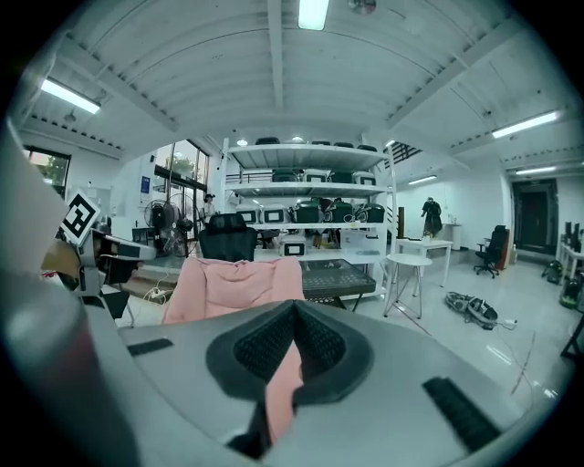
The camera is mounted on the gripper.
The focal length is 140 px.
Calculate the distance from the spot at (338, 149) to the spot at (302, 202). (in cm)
A string stretched from the spot at (338, 149) to the spot at (302, 202) would measure 74.1 centimeters.

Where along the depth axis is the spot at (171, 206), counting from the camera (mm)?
The estimated depth of the spot at (171, 206) from the camera is 3412 millimeters.

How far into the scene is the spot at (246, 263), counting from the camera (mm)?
Seen from the camera, the spot at (246, 263) lies at a depth of 722 millimeters.

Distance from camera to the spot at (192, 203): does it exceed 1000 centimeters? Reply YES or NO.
NO.

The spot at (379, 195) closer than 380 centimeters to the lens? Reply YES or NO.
YES.

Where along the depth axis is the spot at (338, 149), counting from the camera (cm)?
From the lens, the spot at (338, 149) is about 136.7 centimeters away.

